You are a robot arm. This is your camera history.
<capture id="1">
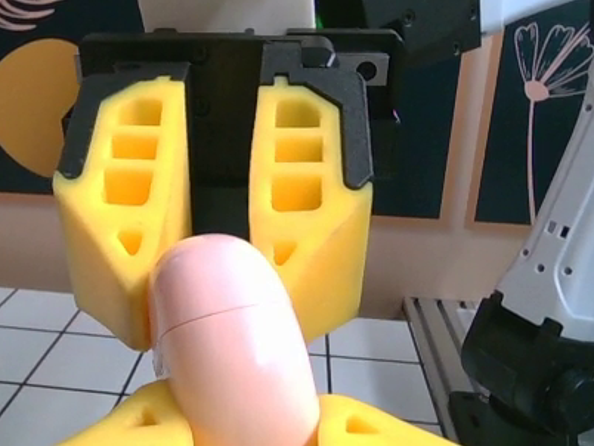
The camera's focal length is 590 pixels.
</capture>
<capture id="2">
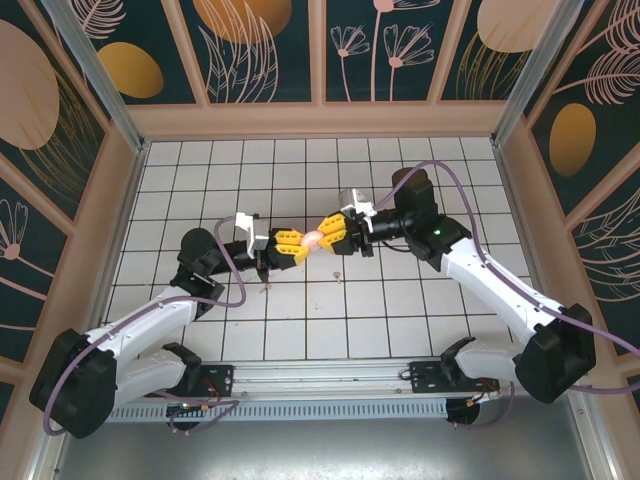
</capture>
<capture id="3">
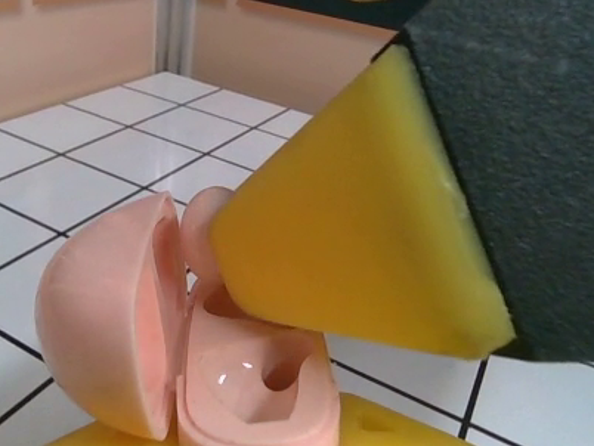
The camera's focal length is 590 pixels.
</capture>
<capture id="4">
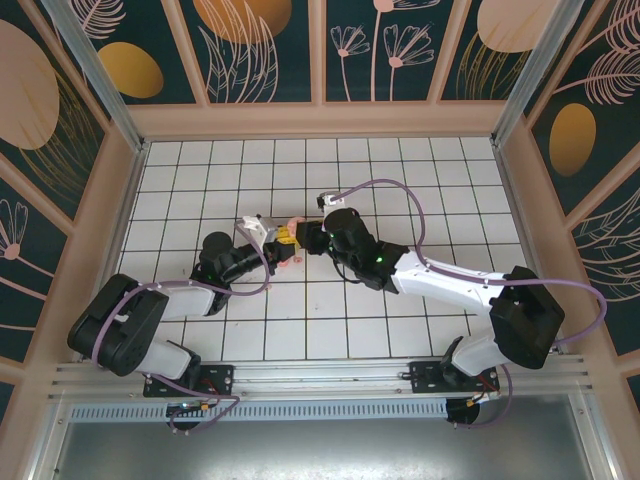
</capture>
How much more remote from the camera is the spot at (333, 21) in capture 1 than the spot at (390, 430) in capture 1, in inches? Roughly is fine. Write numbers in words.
Seven inches.
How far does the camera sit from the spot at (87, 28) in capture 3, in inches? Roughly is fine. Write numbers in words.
Twenty-eight inches.
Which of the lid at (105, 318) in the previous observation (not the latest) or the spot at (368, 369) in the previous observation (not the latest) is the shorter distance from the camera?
The lid at (105, 318) in the previous observation (not the latest).
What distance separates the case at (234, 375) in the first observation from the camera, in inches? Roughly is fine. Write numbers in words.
Three inches.
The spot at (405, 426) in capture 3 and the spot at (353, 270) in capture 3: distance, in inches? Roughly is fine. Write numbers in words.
One inch.
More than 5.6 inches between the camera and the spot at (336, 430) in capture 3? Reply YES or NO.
NO.
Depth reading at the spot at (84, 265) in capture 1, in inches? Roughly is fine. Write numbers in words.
Five inches.
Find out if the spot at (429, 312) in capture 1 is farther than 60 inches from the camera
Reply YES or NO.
NO.
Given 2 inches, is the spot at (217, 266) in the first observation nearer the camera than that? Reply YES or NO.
NO.
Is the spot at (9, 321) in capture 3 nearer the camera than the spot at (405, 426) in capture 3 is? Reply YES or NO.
NO.
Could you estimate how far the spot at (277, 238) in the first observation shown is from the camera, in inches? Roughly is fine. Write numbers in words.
Four inches.
